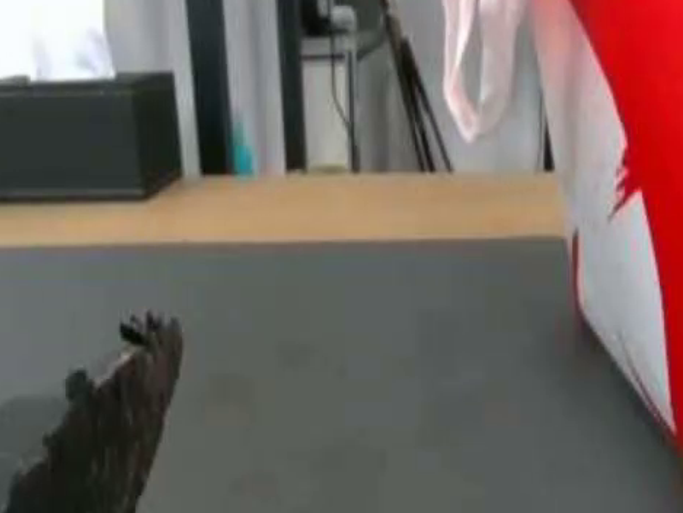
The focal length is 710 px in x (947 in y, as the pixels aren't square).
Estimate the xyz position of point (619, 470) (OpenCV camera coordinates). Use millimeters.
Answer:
(133, 76, 320)

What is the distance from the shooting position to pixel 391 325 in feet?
1.58

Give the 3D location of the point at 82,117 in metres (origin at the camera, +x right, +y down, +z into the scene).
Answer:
(-0.273, -0.109, 0.804)

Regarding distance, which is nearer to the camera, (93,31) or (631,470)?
(631,470)

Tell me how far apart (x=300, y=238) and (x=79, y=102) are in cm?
29.8

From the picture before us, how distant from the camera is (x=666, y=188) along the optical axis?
244mm

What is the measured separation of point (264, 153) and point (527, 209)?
39.21 inches

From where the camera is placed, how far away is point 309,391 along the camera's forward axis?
0.41 meters

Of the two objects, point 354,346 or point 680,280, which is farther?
point 354,346

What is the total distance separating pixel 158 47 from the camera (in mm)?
1117

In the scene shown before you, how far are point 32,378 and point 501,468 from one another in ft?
0.95

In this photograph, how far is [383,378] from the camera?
0.42 meters

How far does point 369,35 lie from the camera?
2.63 meters

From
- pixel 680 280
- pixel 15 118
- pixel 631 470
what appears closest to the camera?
pixel 680 280

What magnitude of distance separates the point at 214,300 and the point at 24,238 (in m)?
0.27

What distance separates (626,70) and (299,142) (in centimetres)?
139.2

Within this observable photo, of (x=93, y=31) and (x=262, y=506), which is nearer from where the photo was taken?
(x=262, y=506)

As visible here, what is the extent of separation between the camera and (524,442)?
1.148ft

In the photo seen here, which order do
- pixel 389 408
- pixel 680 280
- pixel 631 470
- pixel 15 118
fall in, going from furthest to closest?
pixel 15 118 > pixel 389 408 > pixel 631 470 > pixel 680 280

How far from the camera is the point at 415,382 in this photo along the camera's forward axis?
411 millimetres

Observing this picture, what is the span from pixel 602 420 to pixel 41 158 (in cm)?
67.0

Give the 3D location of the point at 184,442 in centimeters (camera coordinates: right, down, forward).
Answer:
(-8.1, 7.4, 37.6)

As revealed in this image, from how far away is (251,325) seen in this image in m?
0.50
